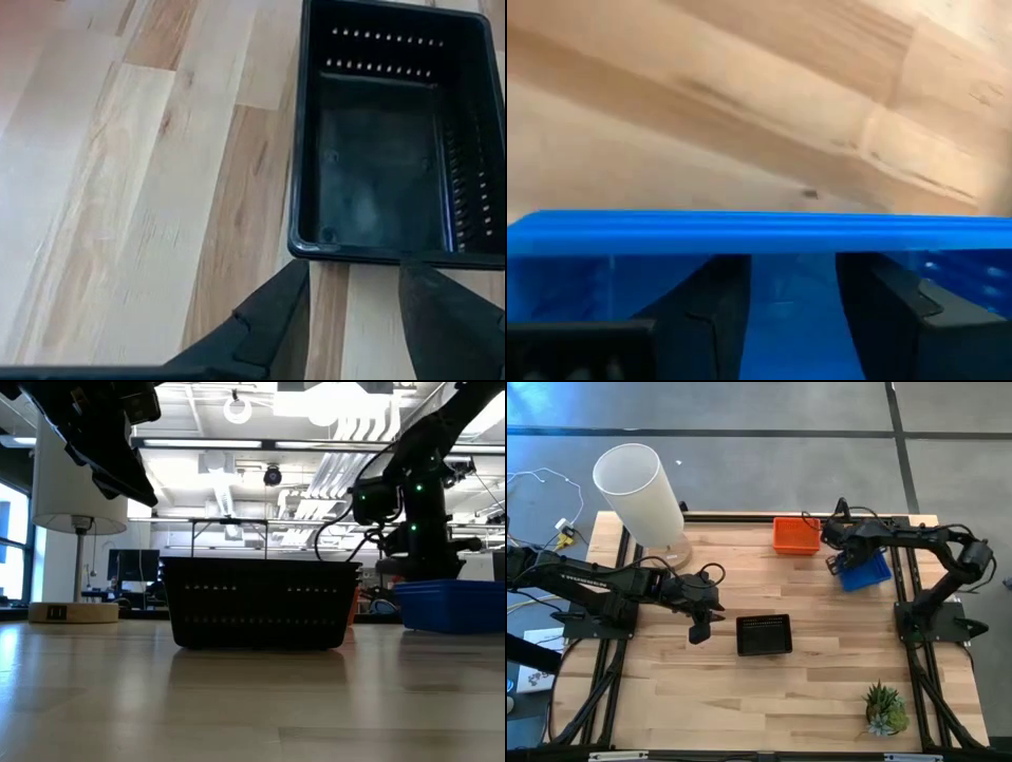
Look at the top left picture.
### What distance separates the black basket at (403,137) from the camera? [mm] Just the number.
280

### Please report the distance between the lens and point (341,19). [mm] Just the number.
257

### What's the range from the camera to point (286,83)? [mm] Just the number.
305

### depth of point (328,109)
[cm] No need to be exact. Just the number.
29

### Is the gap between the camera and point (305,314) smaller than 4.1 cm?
no

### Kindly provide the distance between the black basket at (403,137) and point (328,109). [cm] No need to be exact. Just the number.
5

